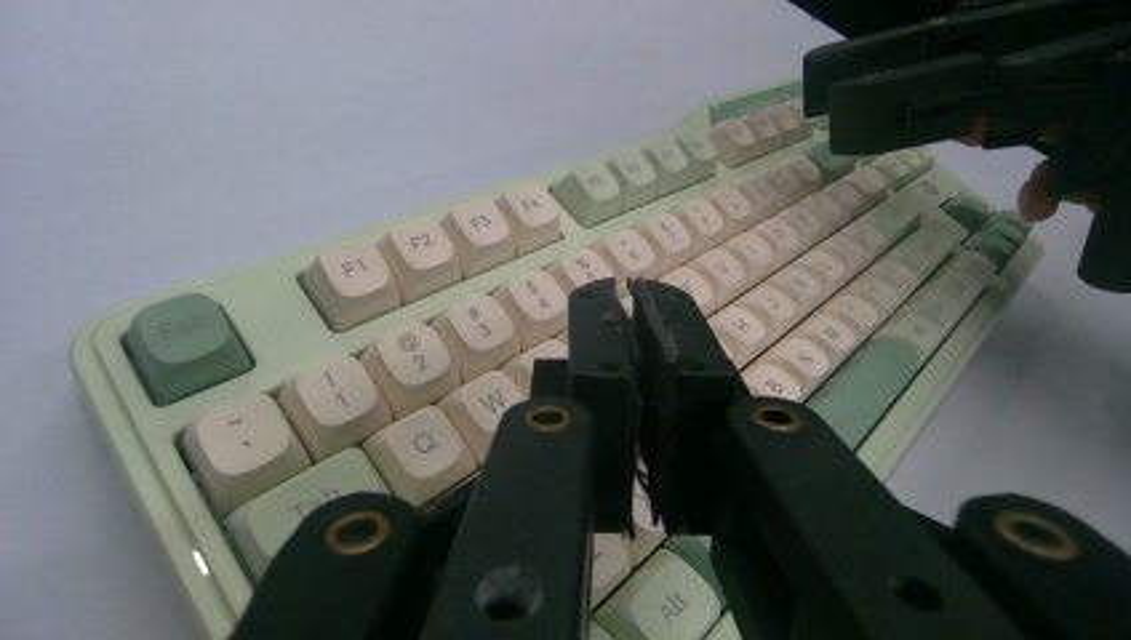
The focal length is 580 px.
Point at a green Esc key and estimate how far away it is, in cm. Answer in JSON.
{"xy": [185, 350], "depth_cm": 11.4}
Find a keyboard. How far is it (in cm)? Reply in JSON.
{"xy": [297, 382], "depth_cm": 11.8}
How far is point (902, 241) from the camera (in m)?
0.241
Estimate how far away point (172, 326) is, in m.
0.115
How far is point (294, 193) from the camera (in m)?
0.202
